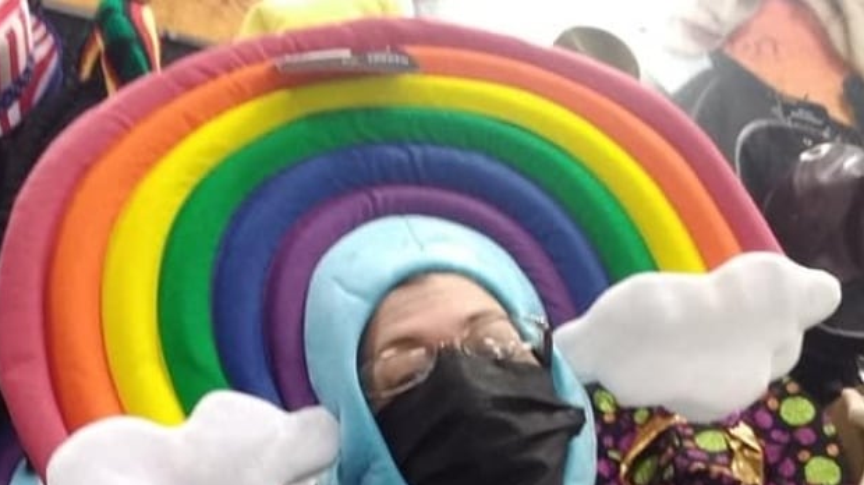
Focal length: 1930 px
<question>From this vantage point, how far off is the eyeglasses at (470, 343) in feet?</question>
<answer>4.7</answer>
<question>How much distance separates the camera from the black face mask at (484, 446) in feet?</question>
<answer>4.5</answer>
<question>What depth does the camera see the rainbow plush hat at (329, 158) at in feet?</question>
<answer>5.1</answer>
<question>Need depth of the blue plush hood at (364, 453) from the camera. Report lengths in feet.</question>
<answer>4.6</answer>
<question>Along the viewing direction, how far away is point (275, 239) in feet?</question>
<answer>5.0</answer>
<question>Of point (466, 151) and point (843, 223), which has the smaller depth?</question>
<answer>point (466, 151)</answer>
